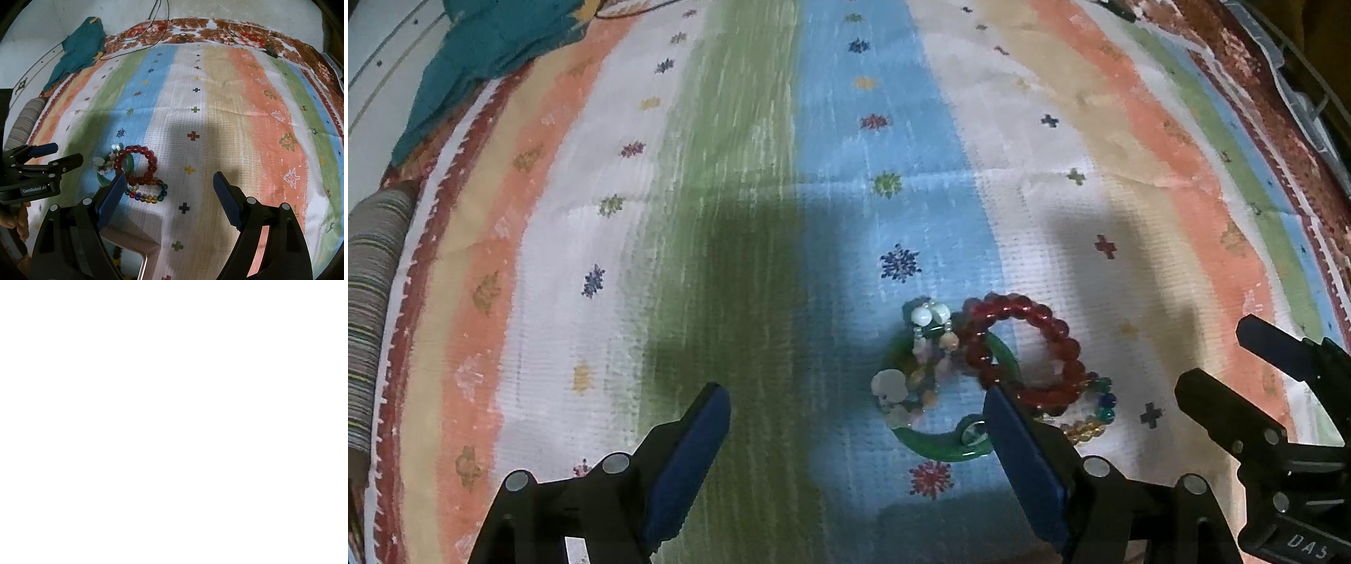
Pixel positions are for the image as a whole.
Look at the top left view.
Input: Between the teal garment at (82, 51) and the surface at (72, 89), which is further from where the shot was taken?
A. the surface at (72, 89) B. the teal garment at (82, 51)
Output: B. the teal garment at (82, 51)
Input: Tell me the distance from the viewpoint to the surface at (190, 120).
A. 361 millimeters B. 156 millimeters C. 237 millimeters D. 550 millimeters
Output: C. 237 millimeters
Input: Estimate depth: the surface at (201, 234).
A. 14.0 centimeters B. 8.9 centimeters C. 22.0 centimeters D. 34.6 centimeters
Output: A. 14.0 centimeters
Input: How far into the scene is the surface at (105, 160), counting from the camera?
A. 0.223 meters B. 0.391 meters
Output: A. 0.223 meters
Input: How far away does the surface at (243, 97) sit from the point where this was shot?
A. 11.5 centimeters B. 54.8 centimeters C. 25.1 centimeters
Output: C. 25.1 centimeters
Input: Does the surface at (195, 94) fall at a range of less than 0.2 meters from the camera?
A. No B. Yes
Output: A. No
